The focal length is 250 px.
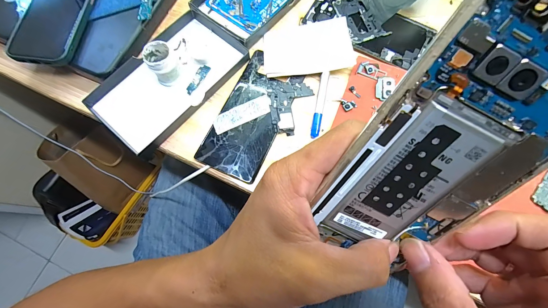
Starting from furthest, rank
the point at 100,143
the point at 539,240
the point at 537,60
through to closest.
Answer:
the point at 100,143 → the point at 539,240 → the point at 537,60

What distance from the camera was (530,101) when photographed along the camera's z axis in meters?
0.094

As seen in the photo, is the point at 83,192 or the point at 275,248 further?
the point at 83,192

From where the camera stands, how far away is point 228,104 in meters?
0.293

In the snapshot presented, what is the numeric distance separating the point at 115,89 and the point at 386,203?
0.325 meters

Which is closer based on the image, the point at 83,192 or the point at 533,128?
the point at 533,128

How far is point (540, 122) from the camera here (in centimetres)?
9.8

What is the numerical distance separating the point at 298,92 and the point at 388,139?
7.74 inches

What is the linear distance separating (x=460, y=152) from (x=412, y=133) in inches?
0.87

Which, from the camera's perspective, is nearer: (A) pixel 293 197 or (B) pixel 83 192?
(A) pixel 293 197

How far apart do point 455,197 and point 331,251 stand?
0.217ft

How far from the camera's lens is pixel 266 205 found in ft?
0.436

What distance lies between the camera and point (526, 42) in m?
0.085

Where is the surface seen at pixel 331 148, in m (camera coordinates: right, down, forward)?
(0.028, -0.003, 0.125)

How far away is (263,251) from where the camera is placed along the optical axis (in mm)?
128

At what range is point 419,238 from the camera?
5.56 inches

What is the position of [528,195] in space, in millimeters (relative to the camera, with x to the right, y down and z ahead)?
(251, 41, 249)

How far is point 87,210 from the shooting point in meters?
0.857

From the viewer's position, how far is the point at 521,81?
90mm

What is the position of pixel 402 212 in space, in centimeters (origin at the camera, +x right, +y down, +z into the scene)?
(6.7, 3.1, 13.2)

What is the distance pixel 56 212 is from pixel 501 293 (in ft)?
3.386

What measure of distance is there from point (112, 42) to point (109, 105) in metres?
0.076

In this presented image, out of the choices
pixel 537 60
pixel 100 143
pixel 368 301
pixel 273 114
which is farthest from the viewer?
pixel 100 143
